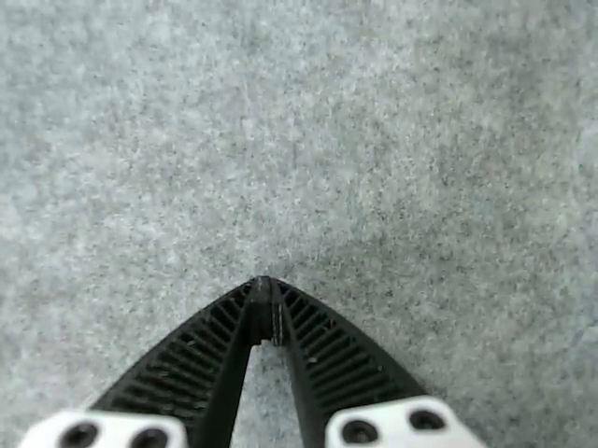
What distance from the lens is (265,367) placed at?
125 mm

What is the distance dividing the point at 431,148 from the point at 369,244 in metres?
0.033

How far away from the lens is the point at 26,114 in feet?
0.432

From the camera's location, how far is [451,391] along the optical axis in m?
0.122

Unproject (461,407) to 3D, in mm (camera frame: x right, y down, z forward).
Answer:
(49, 53, 121)

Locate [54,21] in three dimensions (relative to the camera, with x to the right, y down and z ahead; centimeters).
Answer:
(-7.3, -6.2, 13.2)

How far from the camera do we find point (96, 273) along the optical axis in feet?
0.423

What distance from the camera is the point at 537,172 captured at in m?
0.123

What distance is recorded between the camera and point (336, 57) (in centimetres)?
12.7

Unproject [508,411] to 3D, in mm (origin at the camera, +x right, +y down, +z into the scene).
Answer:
(62, 54, 120)

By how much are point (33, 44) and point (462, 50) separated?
0.431 ft

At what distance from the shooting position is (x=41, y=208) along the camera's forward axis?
131mm

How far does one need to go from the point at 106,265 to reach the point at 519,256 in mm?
122

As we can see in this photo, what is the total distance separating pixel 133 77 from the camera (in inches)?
5.13

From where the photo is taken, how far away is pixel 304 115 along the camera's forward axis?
0.417ft

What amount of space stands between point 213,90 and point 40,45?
0.056m

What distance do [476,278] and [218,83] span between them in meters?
0.096

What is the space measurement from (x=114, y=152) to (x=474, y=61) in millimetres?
111
